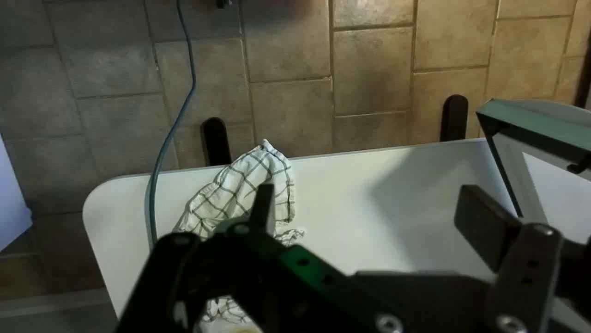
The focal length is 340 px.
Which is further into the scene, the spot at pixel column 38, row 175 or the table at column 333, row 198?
the spot at pixel column 38, row 175

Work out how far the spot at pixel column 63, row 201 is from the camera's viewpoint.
around 1.36 m

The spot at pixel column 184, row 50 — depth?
around 1.20 m

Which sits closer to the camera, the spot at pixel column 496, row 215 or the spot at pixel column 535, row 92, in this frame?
the spot at pixel column 496, row 215

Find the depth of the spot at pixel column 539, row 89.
around 1.39 m

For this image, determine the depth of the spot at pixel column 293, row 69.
around 1.26 m

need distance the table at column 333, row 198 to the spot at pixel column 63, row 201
around 1.26 m

